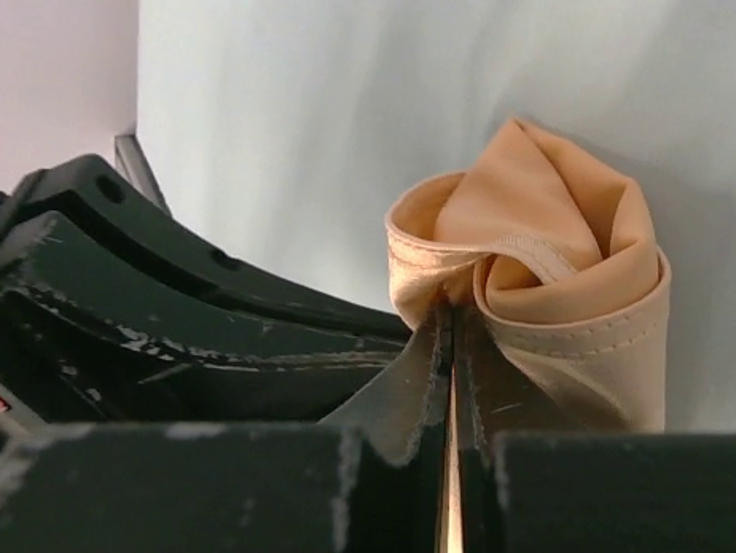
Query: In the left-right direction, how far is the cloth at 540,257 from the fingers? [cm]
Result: 1.7 cm to the right to line up with the cloth at 540,257.
